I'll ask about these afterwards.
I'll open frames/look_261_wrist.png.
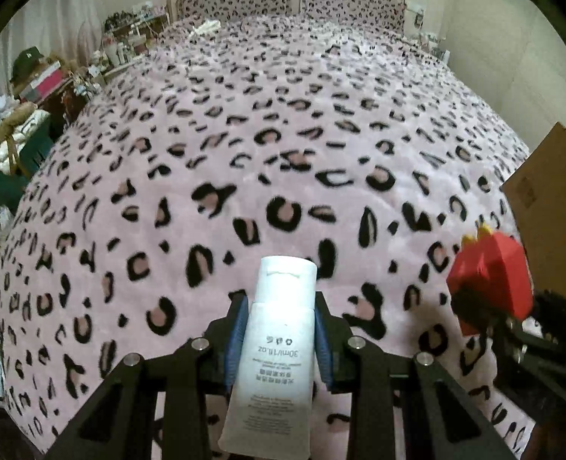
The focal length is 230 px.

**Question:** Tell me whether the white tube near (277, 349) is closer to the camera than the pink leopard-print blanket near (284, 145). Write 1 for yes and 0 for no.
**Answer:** 1

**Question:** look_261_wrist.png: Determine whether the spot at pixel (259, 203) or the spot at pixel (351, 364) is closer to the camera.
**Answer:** spot at pixel (351, 364)

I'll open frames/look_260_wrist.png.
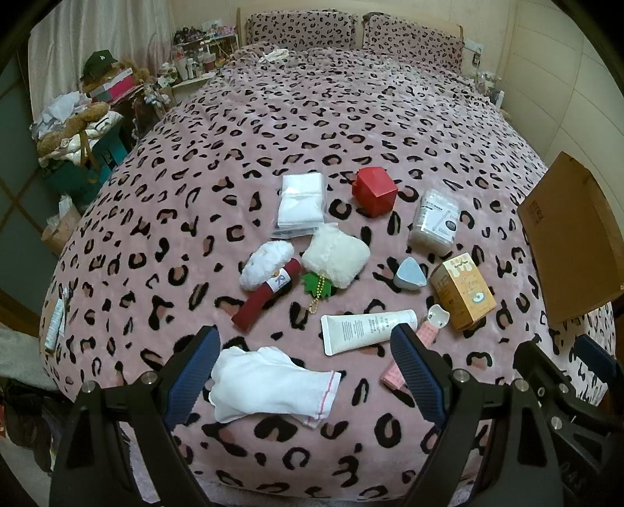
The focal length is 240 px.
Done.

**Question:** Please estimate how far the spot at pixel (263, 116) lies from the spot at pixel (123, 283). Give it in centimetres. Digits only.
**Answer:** 47.5

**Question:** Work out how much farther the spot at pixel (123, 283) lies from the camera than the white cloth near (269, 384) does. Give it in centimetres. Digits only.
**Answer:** 9.9

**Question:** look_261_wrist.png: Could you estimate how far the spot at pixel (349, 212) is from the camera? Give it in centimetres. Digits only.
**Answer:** 21.7

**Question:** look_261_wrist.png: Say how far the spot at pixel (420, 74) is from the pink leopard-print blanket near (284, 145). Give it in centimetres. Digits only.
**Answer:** 62.2

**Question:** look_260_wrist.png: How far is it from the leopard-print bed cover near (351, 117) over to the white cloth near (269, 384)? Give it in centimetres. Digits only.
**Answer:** 55.2

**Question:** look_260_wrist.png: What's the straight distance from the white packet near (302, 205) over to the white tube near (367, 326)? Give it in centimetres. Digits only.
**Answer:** 16.8

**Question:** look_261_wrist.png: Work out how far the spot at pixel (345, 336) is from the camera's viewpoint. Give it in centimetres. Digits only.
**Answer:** 8.1

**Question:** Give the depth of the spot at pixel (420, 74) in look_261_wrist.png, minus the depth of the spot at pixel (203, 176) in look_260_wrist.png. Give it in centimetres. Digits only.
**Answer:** 12.3

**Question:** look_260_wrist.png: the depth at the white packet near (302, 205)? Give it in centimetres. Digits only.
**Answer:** 30.3

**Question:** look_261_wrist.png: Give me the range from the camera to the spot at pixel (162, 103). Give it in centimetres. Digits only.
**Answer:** 33.4

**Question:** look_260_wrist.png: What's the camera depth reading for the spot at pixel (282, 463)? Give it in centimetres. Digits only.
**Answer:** 17.5

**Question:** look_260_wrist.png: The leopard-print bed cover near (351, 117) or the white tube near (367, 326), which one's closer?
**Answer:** white tube

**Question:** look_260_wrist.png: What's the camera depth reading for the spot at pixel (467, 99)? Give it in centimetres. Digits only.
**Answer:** 68.9

